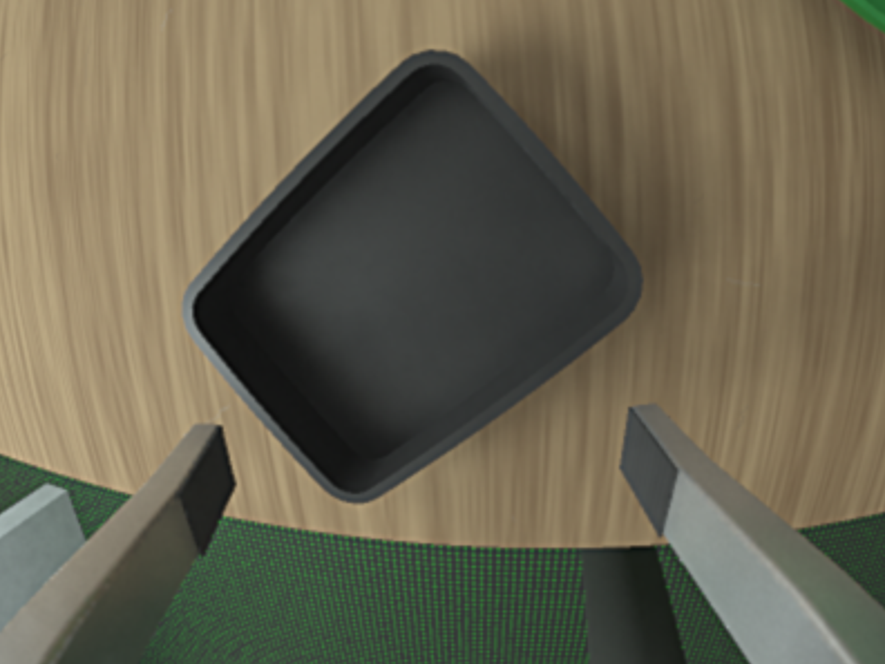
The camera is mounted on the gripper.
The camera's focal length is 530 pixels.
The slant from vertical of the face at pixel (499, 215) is 90 deg.
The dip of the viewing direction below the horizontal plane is 72 deg.
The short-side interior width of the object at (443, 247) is 8 cm.
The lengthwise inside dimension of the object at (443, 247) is 11 cm.
